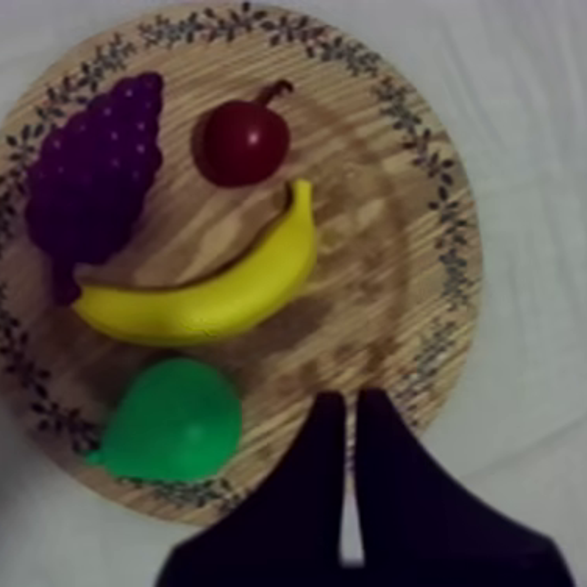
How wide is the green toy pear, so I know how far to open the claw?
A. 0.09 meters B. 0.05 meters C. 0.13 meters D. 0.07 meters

D

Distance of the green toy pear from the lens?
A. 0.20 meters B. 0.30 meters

B

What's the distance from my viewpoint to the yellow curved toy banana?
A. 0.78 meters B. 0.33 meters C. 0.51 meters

B

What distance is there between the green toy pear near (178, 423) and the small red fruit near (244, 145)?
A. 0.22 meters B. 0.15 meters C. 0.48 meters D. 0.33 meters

B

